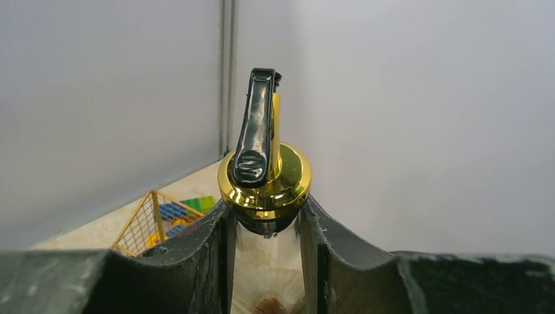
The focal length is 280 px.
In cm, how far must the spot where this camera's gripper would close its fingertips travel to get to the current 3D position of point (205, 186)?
60.3

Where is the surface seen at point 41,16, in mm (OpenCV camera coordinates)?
(-349, -210, 413)

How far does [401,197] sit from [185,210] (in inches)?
17.00

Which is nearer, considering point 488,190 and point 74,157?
point 488,190

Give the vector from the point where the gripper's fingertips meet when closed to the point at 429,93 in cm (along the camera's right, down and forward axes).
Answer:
(23.4, -11.9, 27.8)

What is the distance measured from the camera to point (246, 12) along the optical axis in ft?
1.993

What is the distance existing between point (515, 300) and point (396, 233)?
0.587 m

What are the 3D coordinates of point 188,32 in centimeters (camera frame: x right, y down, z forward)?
(-18.7, -26.6, 59.0)

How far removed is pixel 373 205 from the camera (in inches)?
22.68

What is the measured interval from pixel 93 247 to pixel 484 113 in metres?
0.714

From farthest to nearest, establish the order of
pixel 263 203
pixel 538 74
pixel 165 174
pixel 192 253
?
pixel 165 174 → pixel 538 74 → pixel 263 203 → pixel 192 253

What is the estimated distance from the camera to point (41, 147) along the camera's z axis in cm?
50.6

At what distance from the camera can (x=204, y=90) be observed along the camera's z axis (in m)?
0.702

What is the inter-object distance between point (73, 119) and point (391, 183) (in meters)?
0.605

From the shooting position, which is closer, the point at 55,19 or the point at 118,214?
the point at 55,19

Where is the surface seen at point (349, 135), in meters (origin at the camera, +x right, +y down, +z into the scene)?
(0.139, -0.045, 0.553)

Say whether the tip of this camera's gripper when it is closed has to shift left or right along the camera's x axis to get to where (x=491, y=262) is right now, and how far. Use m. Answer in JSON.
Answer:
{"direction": "right", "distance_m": 0.030}

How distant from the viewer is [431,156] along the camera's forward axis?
45.8cm

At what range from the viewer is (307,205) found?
0.397 ft

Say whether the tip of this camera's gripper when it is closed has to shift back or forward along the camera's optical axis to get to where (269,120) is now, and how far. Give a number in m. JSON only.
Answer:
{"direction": "back", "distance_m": 0.059}

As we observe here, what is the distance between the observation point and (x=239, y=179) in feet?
0.282

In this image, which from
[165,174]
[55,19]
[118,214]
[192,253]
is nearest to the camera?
[192,253]

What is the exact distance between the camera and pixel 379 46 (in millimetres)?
451

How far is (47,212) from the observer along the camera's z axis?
0.576 m

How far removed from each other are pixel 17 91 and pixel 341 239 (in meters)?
0.570

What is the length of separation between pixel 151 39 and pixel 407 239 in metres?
0.632

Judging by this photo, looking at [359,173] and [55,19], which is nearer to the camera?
[55,19]
